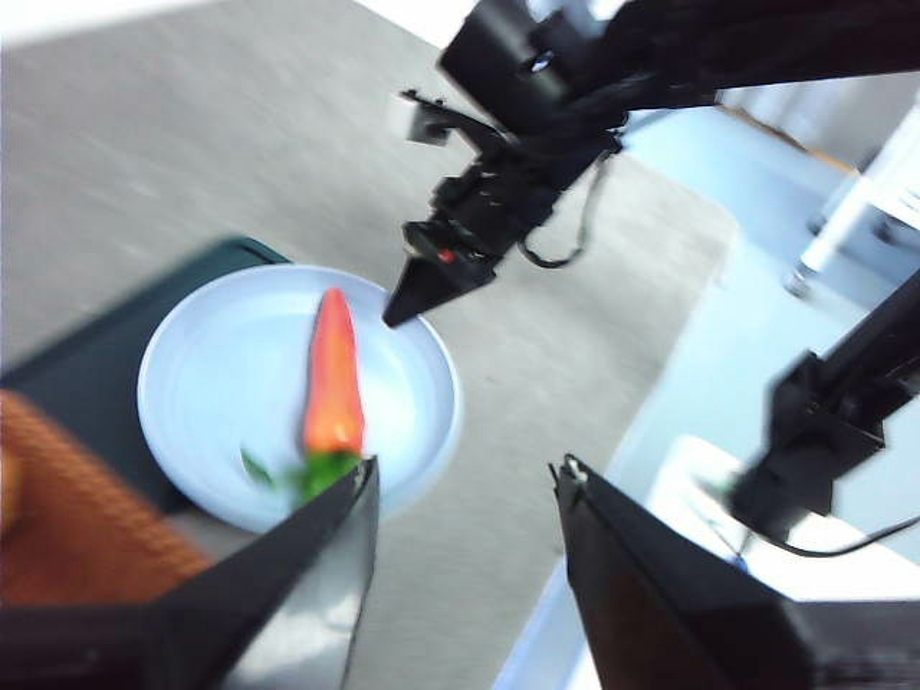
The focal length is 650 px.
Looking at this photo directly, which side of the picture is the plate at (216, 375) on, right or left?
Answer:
left
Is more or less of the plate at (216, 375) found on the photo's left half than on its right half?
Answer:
more
